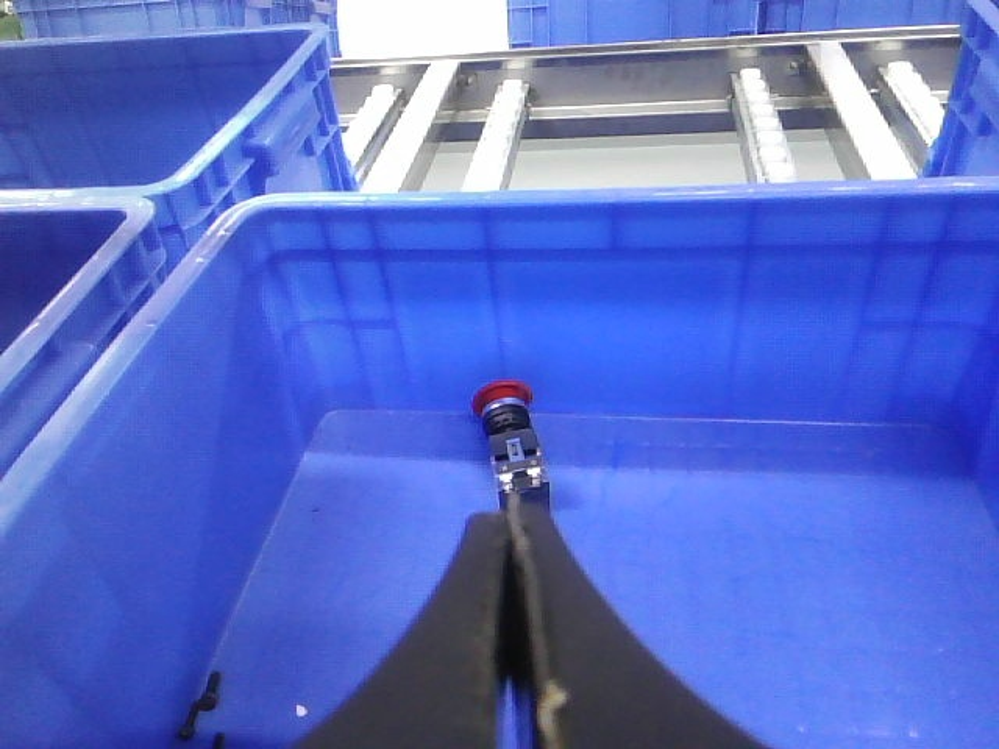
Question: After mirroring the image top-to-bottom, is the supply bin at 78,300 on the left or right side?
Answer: Left.

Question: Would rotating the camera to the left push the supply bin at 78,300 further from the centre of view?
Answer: No.

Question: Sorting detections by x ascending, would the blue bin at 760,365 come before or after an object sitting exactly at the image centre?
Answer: After.

